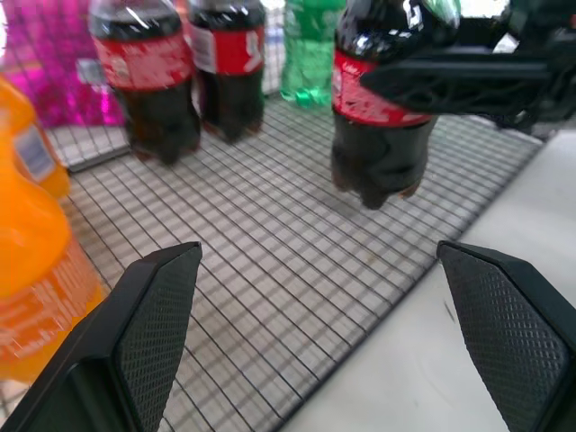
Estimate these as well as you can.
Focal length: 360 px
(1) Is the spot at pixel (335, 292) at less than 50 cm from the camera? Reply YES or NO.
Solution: YES
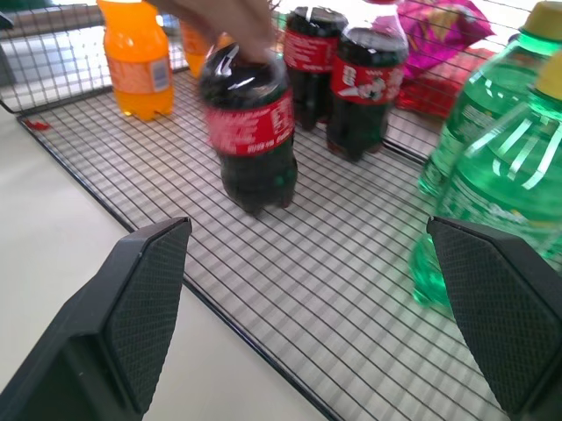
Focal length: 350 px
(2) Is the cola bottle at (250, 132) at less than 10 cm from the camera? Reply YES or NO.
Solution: NO
